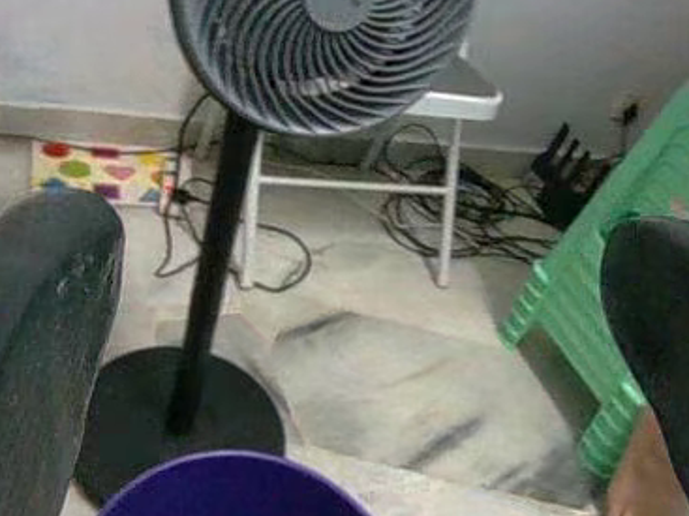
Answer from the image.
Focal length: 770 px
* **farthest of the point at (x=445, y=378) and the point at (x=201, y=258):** point at (x=445, y=378)
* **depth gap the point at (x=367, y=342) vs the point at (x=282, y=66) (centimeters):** 65.8
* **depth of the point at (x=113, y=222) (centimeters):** 9.3
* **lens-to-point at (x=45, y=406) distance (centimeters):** 7.4
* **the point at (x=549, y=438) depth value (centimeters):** 125.6
